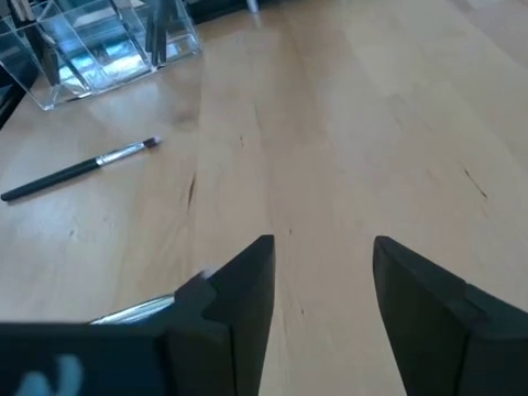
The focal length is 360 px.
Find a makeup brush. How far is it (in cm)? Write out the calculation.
Pixel: (100, 161)
Endpoints: (1, 199), (160, 138)
Apparent size = √((160 - 1)² + (199 - 138)²) = 170 px
True size ≈ 13.5 cm
Distance from the camera = focal length · true size / apparent size = 360 · 13.5 / 170 = 28.6 cm
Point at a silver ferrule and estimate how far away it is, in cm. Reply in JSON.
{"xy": [132, 149], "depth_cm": 28.7}
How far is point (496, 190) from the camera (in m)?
0.183
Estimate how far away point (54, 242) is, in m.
0.239
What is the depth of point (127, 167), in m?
0.277
